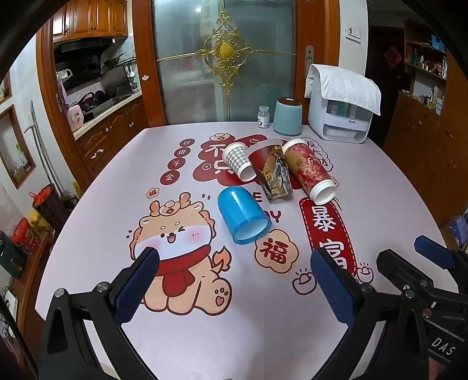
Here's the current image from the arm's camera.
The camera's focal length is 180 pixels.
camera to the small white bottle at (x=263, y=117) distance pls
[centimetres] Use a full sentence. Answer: The small white bottle at (x=263, y=117) sits 66.0 centimetres from the camera.
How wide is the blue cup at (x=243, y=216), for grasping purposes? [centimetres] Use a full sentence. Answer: The estimated width of the blue cup at (x=243, y=216) is 6.7 centimetres.
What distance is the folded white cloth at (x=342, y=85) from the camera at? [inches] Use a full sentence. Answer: The distance between the lens and the folded white cloth at (x=342, y=85) is 17.6 inches.
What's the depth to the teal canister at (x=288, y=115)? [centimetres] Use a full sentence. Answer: From where the picture was taken, the teal canister at (x=288, y=115) is about 58.4 centimetres away.
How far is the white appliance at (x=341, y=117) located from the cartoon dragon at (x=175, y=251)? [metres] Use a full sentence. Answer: The distance from the white appliance at (x=341, y=117) to the cartoon dragon at (x=175, y=251) is 0.686 metres.
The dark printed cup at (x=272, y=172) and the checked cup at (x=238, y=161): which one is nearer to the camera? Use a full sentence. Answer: Between the dark printed cup at (x=272, y=172) and the checked cup at (x=238, y=161), the one that comes first in depth is the dark printed cup.
